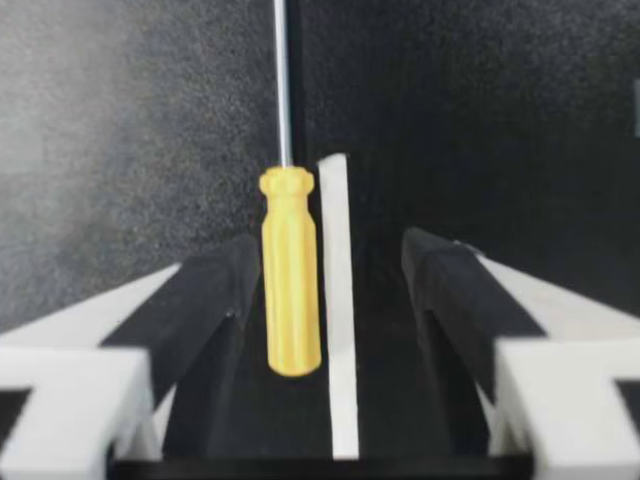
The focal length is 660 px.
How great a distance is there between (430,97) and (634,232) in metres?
0.083

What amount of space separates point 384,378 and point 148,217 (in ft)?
0.327

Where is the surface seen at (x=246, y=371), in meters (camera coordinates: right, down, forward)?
(-0.026, 0.047, 0.232)

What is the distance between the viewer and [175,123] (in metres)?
0.222

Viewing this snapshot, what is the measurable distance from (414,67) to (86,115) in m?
0.112

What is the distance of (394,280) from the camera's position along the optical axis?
22.7cm

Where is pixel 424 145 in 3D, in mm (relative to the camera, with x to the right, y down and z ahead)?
(35, -32, 221)

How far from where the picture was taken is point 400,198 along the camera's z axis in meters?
0.224

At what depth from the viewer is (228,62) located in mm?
218

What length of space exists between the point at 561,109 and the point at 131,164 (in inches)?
5.72

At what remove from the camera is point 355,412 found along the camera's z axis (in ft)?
0.763

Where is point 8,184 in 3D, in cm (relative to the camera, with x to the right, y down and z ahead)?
(-10.7, -1.9, 22.5)

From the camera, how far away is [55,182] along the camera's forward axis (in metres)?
0.225

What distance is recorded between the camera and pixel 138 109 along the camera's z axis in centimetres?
22.1

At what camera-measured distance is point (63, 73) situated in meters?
0.220

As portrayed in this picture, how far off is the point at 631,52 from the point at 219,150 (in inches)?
5.47

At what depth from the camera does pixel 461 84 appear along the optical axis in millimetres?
218
